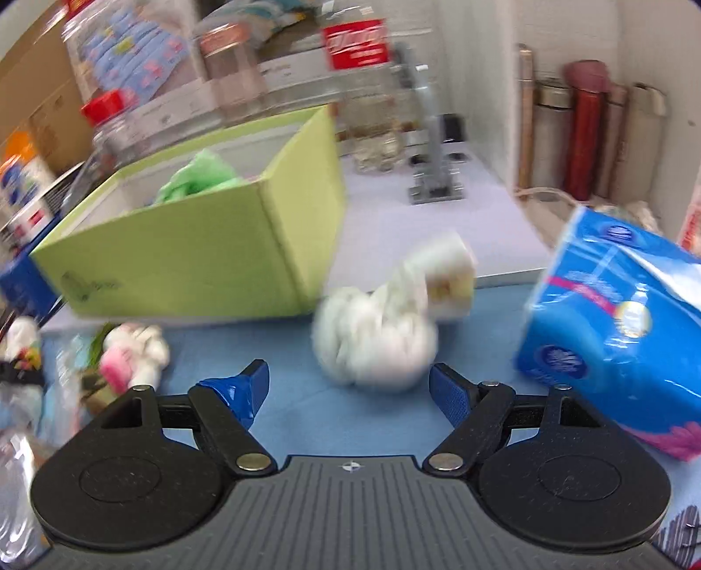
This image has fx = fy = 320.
**Question:** What depth does the camera see the spot at (363,180) at?
**Answer:** It's roughly 319 millimetres from the lens.

**Question:** Is the spot at (439,335) farther from the camera than the spot at (438,526), or is it the other way around?
**Answer:** The spot at (439,335) is deeper.

**Question:** Estimate the distance between the camera and the spot at (512,305).
**Answer:** 184 millimetres.

**Question:** Which has the larger distance to the camera, the spot at (359,392) or the spot at (477,71)?
**Answer:** The spot at (477,71) is farther.

**Question:** distance between the spot at (512,305) and the spot at (438,526)?
**Answer:** 171 millimetres or so.

**Question:** is the spot at (313,290) further away than 100 millimetres from cam
(Y/N)
**Answer:** Y

**Question:** How far is the spot at (439,335) located from the spot at (313,290)?
**Answer:** Roughly 79 millimetres.

**Question:** What's the straight distance from the spot at (359,392) over to the spot at (477,71)?
**Answer:** approx 307 millimetres

